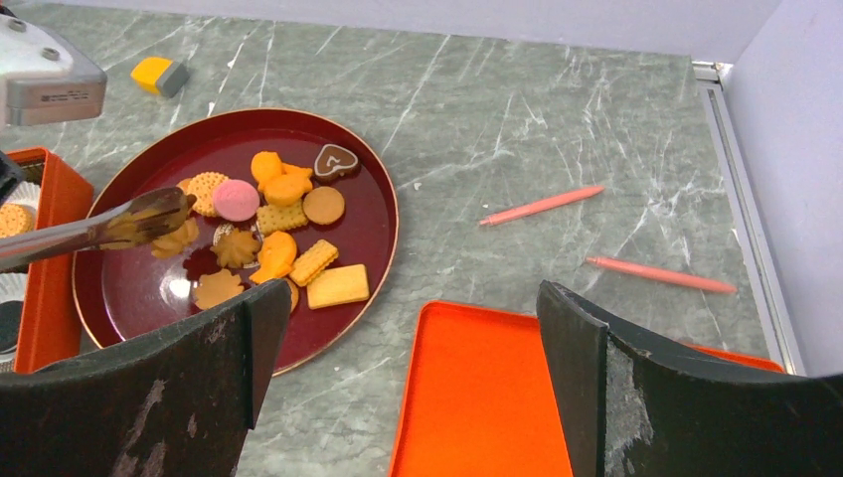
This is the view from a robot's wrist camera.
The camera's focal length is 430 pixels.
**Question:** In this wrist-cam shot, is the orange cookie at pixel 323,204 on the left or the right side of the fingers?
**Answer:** Left, no doubt.

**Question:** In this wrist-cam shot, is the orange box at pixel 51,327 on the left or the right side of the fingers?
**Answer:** Left, no doubt.

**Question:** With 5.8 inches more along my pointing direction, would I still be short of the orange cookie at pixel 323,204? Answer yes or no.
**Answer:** yes

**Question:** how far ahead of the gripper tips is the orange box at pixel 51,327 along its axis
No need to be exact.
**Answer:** Looks like 3 inches.

